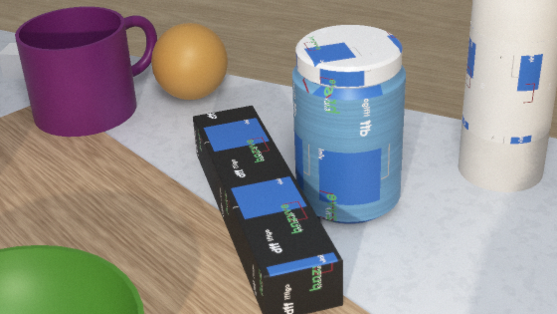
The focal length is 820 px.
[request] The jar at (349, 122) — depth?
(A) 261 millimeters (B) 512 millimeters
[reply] (B) 512 millimeters
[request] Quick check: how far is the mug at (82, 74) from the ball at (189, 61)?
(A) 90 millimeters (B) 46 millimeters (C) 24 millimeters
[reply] (A) 90 millimeters
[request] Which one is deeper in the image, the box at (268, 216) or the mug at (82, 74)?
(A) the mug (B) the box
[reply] (A) the mug
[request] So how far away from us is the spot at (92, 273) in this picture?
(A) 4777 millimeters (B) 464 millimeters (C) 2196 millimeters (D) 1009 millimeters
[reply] (B) 464 millimeters
